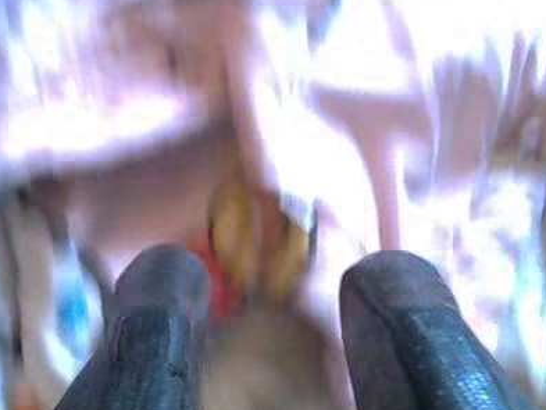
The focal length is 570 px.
Seen from the camera, the spot at column 43, row 10 lies further off than the spot at column 145, row 127 by about 7.7 cm.
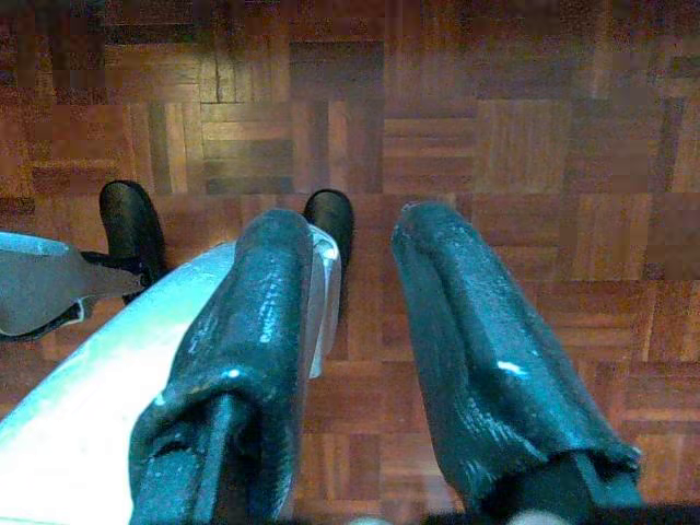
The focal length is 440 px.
Seen from the camera, the spot at column 345, row 350 lies further off than the spot at column 504, row 326 by about 63.7 cm.
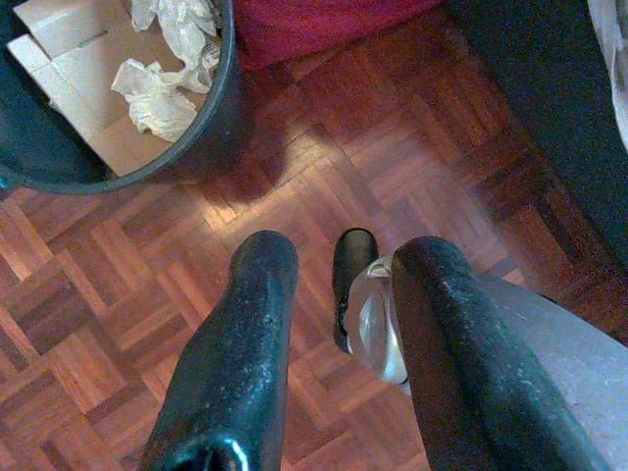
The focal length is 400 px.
Seen from the camera, the spot at column 401, row 120 lies further off than the spot at column 218, row 102 by about 26.8 cm.
